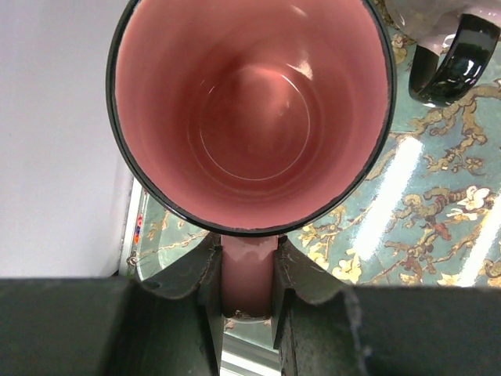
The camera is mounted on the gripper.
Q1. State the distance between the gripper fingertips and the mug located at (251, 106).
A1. about 5.9 centimetres

